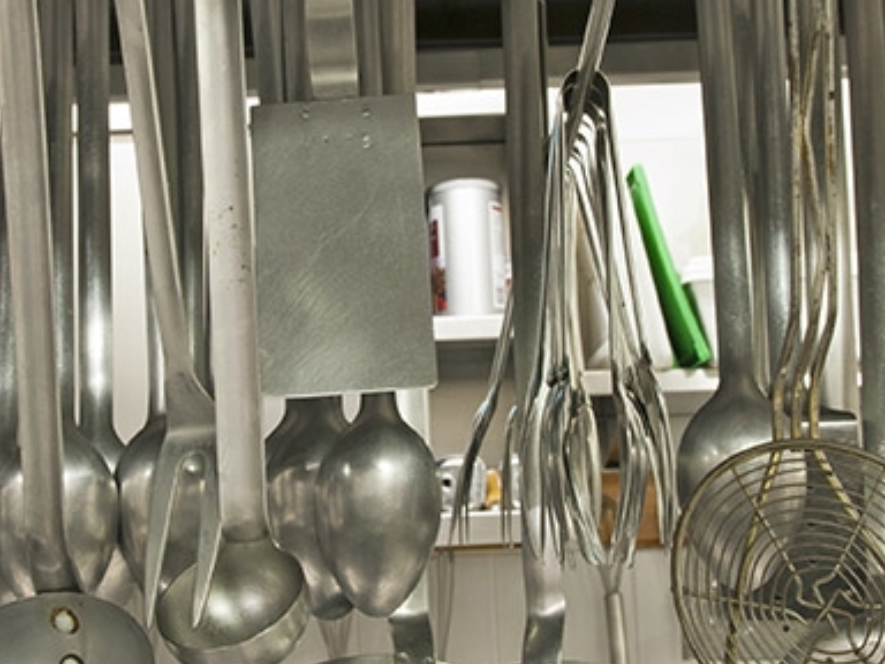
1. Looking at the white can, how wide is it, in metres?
0.08 m
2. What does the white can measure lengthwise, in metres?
0.14 m
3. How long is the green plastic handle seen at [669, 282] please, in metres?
0.21 m
